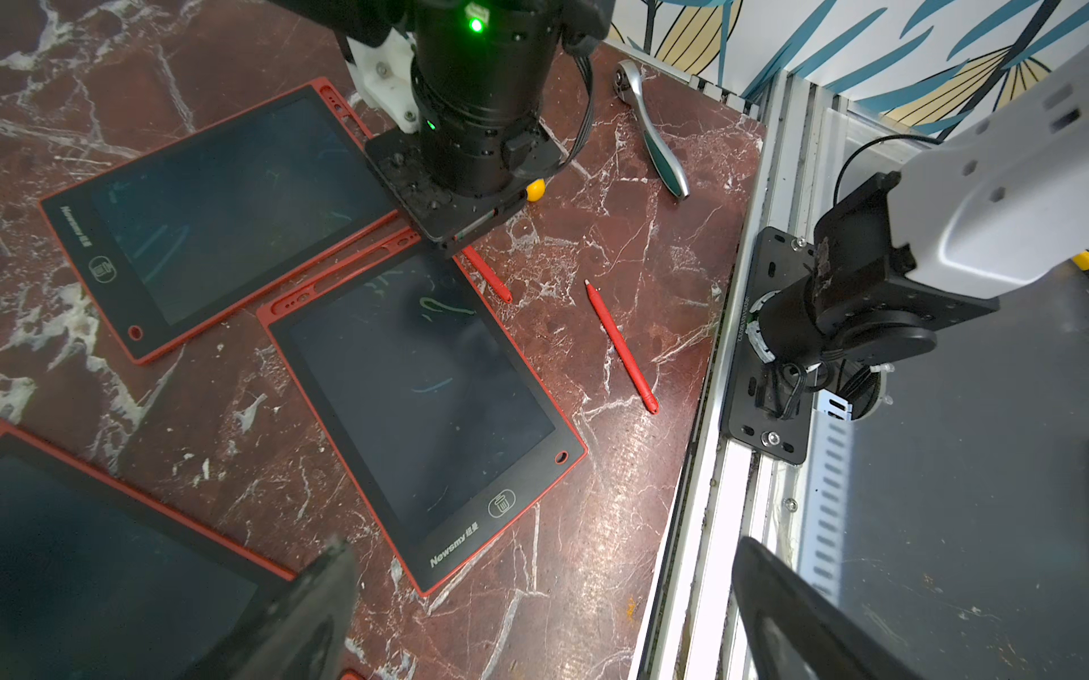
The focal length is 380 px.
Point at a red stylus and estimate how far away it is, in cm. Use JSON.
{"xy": [591, 291], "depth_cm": 32.7}
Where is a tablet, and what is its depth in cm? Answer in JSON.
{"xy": [190, 228], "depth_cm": 28.7}
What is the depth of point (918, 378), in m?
0.354
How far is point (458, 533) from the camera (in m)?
0.260
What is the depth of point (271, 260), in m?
0.290
